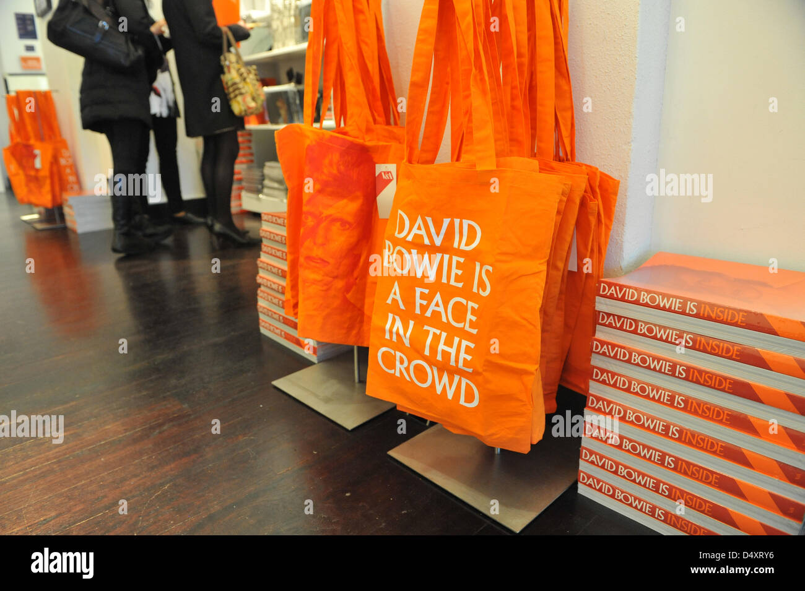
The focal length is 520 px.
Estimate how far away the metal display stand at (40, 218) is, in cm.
427.3
